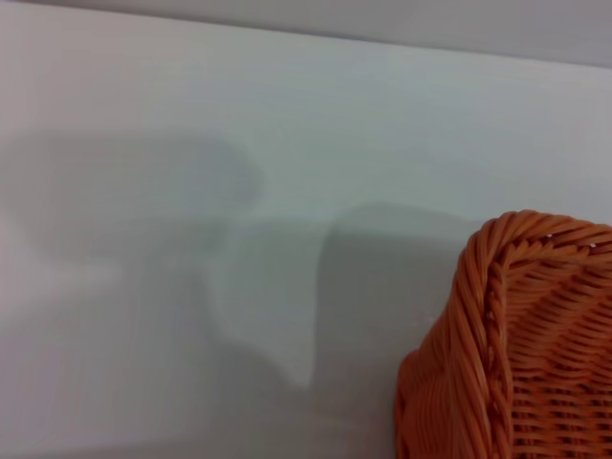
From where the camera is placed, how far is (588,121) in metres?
0.349

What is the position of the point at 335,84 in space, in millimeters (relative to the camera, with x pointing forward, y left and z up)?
(307, -19, 78)

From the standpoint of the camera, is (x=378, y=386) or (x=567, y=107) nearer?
(x=378, y=386)

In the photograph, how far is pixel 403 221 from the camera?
0.941ft

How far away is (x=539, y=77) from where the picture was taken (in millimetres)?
352

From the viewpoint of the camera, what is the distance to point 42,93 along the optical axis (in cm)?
26.3

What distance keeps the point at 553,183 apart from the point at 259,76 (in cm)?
17.0

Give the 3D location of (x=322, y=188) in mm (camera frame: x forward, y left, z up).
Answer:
(282, -11, 21)

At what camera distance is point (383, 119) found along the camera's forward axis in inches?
12.09

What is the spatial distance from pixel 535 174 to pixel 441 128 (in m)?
0.058

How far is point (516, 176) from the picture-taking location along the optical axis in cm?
31.7

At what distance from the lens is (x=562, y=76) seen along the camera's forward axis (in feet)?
1.176

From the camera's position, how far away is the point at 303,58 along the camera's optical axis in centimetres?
30.8

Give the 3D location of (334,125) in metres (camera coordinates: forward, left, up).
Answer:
(0.297, -0.018, 0.054)

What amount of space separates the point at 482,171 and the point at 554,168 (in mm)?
47

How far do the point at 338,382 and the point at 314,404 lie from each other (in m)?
0.014

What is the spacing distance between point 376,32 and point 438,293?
0.480 ft

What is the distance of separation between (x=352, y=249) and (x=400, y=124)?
0.257ft

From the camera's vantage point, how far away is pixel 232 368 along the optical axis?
24.3cm
